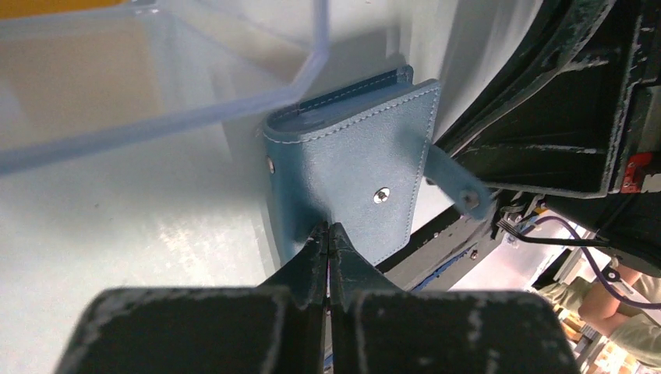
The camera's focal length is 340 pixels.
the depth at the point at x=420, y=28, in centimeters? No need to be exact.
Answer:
14 cm
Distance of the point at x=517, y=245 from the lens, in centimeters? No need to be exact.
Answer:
45 cm
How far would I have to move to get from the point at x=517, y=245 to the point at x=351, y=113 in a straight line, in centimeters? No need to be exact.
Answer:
42 cm
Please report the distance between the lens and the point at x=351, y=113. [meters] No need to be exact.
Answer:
0.12 m
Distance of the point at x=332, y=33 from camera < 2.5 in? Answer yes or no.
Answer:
No
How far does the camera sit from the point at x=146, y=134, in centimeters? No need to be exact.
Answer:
9 cm
